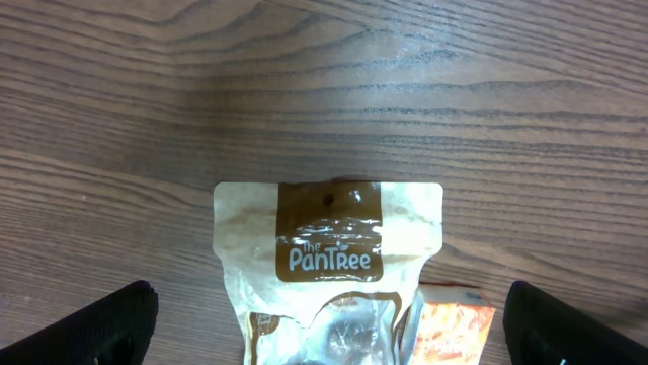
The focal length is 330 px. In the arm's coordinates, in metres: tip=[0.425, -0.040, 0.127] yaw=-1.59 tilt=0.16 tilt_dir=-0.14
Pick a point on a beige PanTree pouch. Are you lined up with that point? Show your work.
Beige PanTree pouch: at (325, 244)
Going straight down, the gripper lands at: (320, 176)
Offset right in the image ≈ 0.004 m
Offset up in the image ≈ -0.039 m
Image right, in the arm's axes = (cos(yaw), sin(yaw)) = (cos(-1.59), sin(-1.59)) = (-0.019, -1.000)
Image up, in the arm's axes = (-sin(yaw), cos(yaw)) = (1.000, -0.019)
Move = offset right × image right + offset up × image up = 0.004 × (-0.019, -1.000) + (-0.039) × (1.000, -0.019) = (-0.039, -0.003) m
Target = tip + move = (0.425, -0.040) + (-0.039, -0.003) = (0.386, -0.043) m
Length of the move = √((-0.039)² + (-0.003)²) = 0.039 m
Lined up (within 0.02 m)? 0.039 ≥ 0.02, so no
